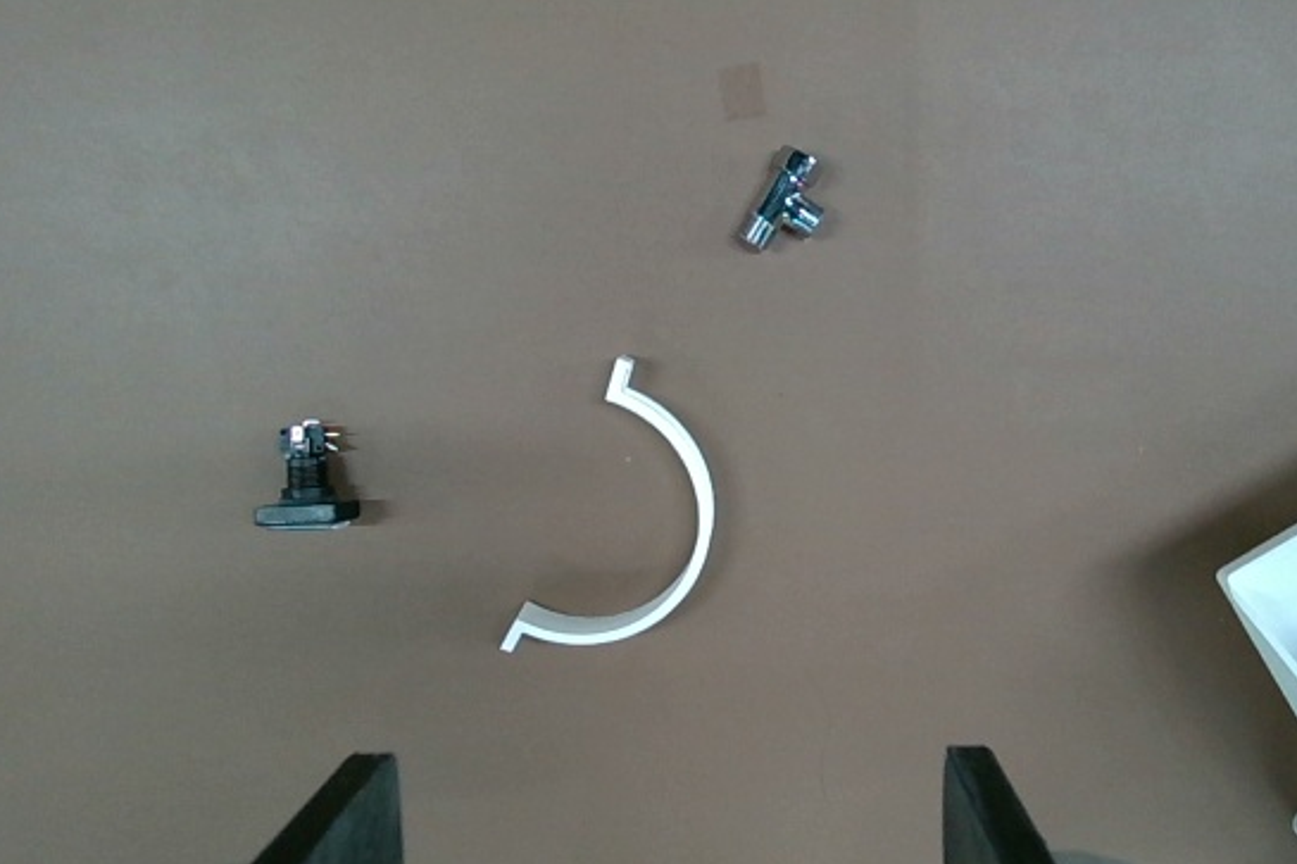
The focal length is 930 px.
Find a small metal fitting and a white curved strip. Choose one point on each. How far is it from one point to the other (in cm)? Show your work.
Small metal fitting: pixel (788, 210), depth ≈ 52.2 cm
White curved strip: pixel (541, 624), depth ≈ 56.1 cm
Offset across the image ≈ 28.4 cm
Depth offset = 56.1 - 52.2 = 3.9 cm
Distance = sqrt(offset across the image^2 + depth offset^2) = sqrt(28.4^2 + 3.9^2) = 28.7 cm
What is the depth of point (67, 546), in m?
0.581
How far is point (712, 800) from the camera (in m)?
0.595
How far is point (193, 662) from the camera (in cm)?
59.2
